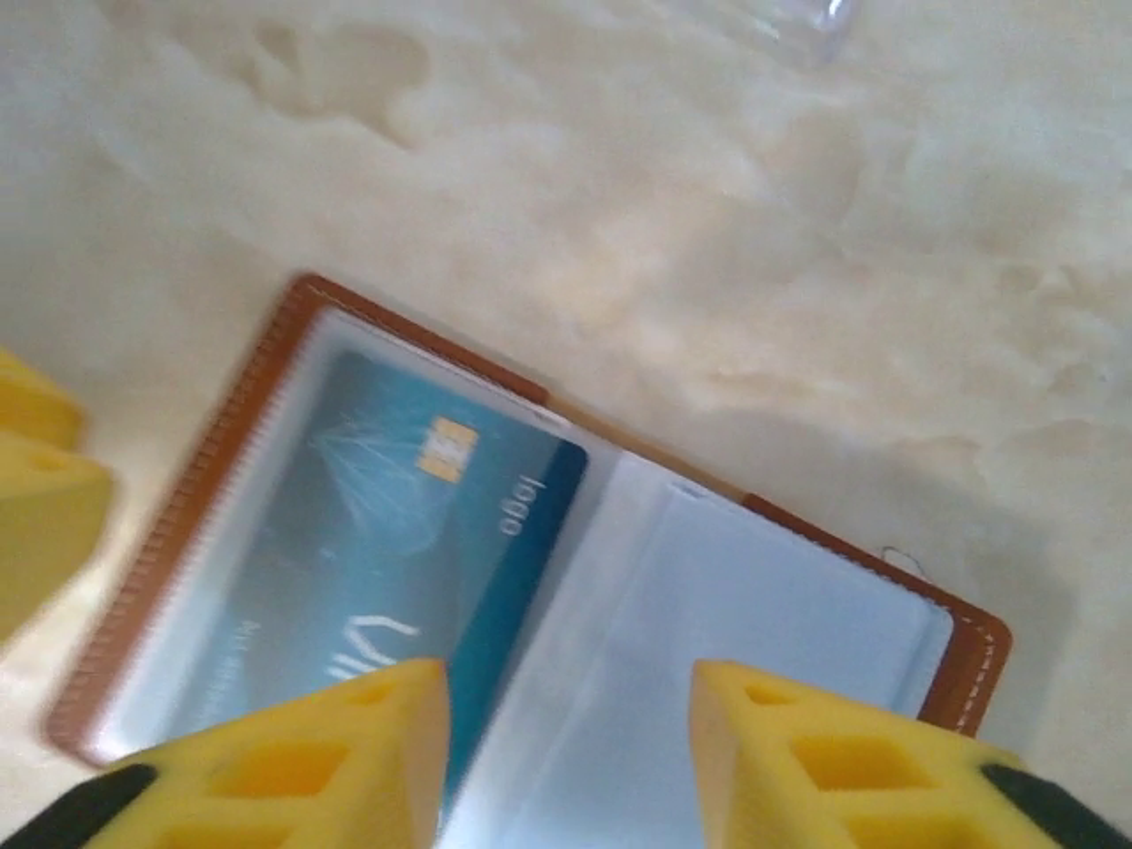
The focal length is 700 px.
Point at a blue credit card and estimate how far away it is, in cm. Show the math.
Location: (407, 531)
Opposite edges: (251, 539), (508, 650)
Size in the image = sqrt((508 - 251)^2 + (650 - 539)^2) = 280 px
Actual size: about 5.4 cm
Depth = focal length * actual size / size in the image = 700 * 5.4 / 280 = 13.5 cm
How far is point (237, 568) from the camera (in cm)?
13.4
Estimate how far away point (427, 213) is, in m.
0.149
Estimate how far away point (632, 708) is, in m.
0.129
